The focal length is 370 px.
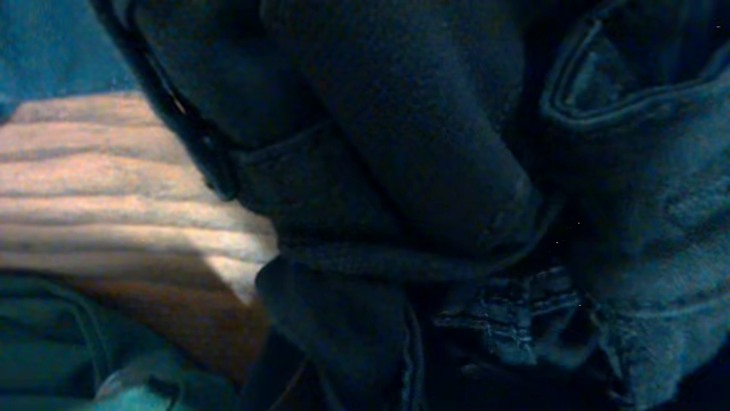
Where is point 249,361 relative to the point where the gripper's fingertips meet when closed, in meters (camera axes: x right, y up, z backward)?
(-0.043, -0.023, -0.041)

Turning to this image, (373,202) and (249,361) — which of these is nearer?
(373,202)

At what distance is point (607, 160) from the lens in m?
0.06

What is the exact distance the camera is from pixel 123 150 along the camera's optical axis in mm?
117

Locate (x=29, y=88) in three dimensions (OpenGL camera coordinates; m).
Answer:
(-0.079, 0.028, -0.086)

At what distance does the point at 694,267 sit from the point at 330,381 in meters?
0.06

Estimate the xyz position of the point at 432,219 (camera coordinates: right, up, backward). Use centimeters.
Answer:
(1.1, -0.2, -6.2)

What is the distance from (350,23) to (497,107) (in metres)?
0.03

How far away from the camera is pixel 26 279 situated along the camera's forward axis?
0.419 feet

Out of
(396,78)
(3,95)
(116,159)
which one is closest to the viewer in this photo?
(396,78)

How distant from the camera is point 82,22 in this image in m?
0.08

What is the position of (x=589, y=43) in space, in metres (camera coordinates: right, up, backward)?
(0.037, 0.027, -0.062)

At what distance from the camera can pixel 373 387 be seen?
0.217ft

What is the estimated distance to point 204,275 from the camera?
12.8 cm

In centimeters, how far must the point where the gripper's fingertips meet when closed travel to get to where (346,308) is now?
3.1

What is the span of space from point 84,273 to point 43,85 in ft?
0.24

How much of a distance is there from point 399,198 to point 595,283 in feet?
0.13

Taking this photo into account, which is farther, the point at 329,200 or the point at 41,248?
the point at 41,248

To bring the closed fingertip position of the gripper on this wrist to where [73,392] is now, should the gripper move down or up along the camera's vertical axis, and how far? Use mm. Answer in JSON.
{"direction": "down", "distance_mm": 25}

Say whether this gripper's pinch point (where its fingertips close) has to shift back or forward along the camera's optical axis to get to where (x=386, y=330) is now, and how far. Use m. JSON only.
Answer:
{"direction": "back", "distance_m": 0.029}

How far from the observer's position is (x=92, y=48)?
0.273ft

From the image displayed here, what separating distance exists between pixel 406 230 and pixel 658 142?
40 millimetres

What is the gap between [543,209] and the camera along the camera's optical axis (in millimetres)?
65

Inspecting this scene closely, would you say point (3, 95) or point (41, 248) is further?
point (41, 248)

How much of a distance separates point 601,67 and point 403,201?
39 millimetres

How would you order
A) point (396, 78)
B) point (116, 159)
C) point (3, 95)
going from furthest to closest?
point (116, 159) > point (3, 95) > point (396, 78)

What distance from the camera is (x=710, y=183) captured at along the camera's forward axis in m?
0.06
